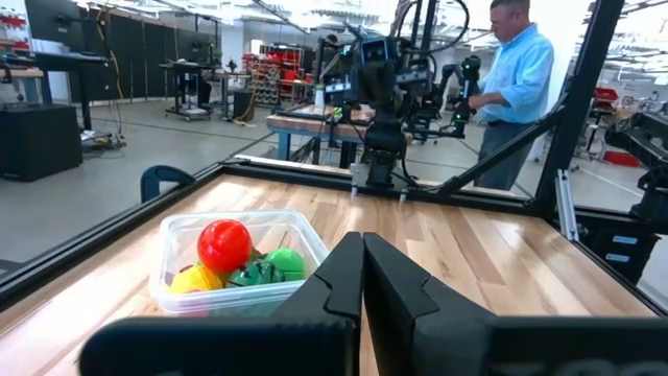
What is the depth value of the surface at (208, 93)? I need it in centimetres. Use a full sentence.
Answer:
Seen from the camera, the surface at (208, 93) lies at a depth of 495 cm.
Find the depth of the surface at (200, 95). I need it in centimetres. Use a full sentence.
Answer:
The distance between the lens and the surface at (200, 95) is 490 cm.
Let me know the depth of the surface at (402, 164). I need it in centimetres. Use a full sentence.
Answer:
Seen from the camera, the surface at (402, 164) lies at a depth of 76 cm.
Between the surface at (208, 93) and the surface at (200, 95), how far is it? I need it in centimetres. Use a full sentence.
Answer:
The real-world distance between the surface at (200, 95) and the surface at (208, 93) is approximately 11 cm.
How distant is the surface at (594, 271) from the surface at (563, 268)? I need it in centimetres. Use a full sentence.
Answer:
Between the surface at (563, 268) and the surface at (594, 271), the distance is 5 cm.
